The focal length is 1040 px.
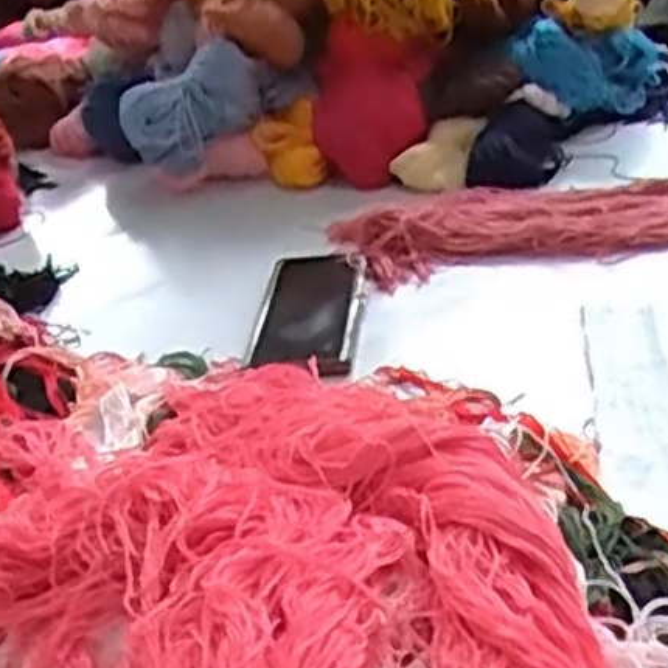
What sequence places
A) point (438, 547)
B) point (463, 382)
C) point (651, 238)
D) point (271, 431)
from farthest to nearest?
point (651, 238) > point (463, 382) > point (271, 431) > point (438, 547)

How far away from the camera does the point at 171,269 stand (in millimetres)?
922

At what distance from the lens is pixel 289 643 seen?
0.382 metres

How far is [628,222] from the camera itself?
2.653ft

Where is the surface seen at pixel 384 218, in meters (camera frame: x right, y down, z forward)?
(0.042, -0.094, 0.850)

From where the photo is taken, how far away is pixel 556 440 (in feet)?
1.784

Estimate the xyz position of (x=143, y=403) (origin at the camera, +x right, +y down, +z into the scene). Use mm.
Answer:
(-109, 40, 602)

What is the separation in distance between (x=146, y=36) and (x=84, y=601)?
73.7cm

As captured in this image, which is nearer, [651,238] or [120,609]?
[120,609]

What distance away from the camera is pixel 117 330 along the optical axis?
34.02 inches

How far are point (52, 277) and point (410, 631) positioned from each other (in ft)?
1.861

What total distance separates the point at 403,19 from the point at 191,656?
70.3 cm

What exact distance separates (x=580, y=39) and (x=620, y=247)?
12.63 inches

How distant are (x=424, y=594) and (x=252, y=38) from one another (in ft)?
2.215

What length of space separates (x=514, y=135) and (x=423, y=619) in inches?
23.30

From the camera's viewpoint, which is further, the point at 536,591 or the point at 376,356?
the point at 376,356

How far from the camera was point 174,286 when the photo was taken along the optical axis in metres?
0.910

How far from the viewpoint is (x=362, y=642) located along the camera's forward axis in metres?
0.386

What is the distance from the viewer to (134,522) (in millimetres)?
457

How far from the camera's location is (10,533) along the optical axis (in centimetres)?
48.3

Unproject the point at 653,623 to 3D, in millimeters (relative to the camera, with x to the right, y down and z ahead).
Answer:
(130, 118, 412)

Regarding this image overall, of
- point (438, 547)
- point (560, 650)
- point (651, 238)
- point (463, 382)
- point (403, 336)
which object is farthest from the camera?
point (651, 238)
